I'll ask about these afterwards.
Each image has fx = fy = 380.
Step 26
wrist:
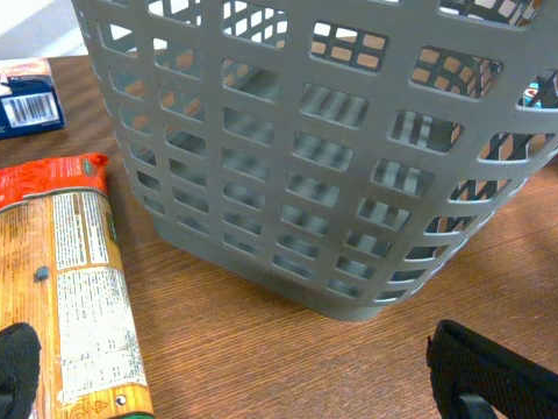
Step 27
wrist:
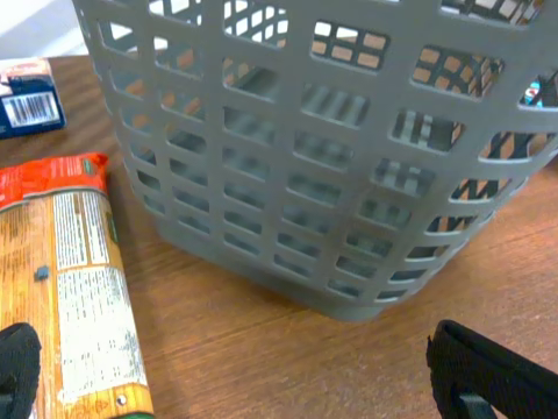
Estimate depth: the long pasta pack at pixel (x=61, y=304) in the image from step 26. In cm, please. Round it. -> I'd say 21cm.
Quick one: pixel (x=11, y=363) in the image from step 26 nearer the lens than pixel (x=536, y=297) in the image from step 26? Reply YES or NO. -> YES.
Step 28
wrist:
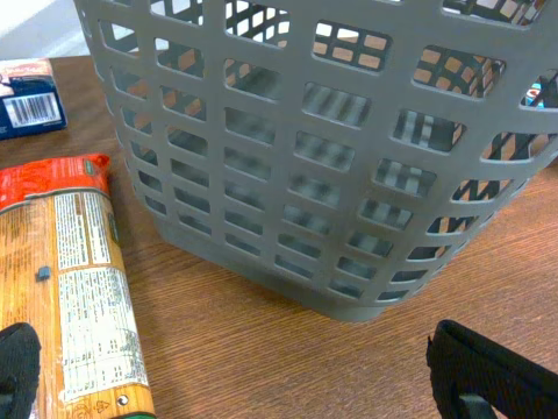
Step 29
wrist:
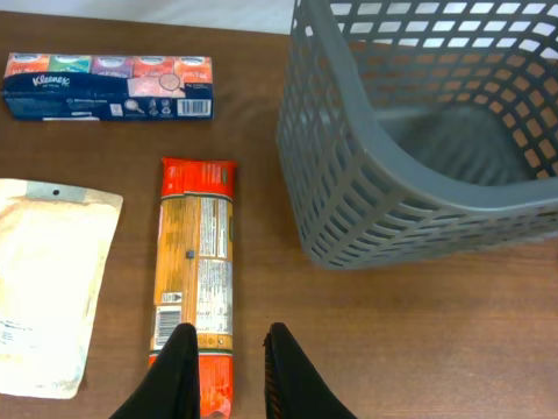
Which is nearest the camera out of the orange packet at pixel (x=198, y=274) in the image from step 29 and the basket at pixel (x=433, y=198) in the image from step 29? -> the basket
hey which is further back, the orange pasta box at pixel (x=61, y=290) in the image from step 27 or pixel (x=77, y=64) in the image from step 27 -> It would be pixel (x=77, y=64) in the image from step 27.
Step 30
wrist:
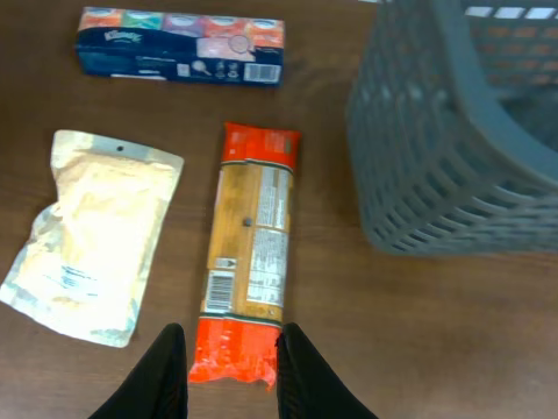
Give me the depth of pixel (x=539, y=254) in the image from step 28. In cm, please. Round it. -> It's roughly 35cm from the lens.
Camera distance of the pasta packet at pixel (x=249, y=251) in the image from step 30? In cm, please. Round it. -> Approximately 41cm.
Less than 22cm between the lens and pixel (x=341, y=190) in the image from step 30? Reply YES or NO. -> NO.
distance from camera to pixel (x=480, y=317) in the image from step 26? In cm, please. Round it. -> 29cm from the camera.
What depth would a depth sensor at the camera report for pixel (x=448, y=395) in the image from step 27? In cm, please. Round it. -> Close to 9cm.
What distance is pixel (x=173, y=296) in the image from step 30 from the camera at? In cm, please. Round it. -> Approximately 40cm.
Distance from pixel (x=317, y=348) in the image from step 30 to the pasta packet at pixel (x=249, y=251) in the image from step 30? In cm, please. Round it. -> The distance is about 13cm.
